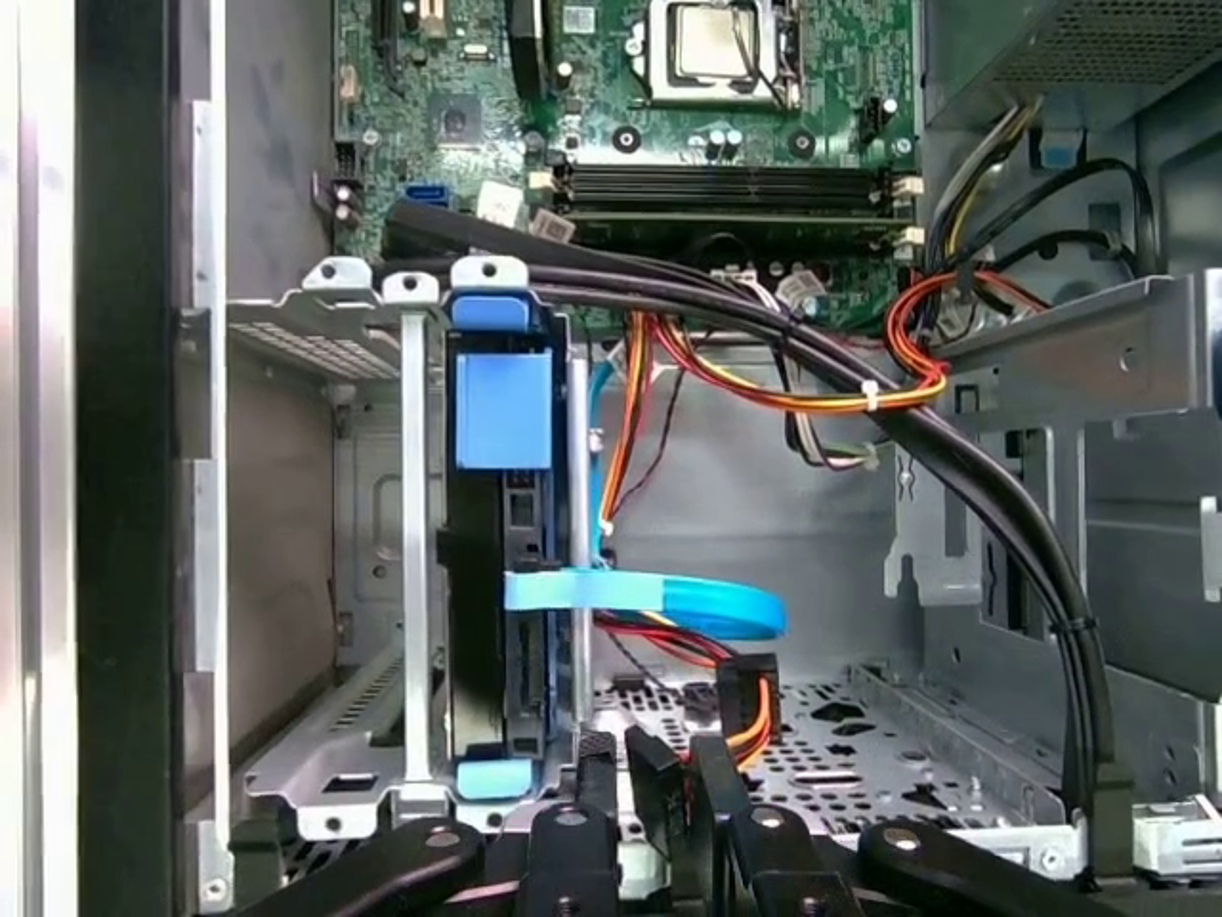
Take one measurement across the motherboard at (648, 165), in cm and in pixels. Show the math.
Real span ~ 24.1 cm
Edges: (335, 165), (915, 165)
Apparent span = 915 - 335 = 580 px
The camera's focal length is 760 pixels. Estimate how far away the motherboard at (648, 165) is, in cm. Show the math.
Depth = focal length * real span / apparent span = 760 * 24.1 / 580 = 31.6 cm
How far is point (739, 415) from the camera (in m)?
0.332
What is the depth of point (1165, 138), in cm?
32.2
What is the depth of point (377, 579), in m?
0.317
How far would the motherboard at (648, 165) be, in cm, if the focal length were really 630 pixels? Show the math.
Depth = focal length * real span / apparent span = 630 * 24.1 / 580 = 26.2 cm
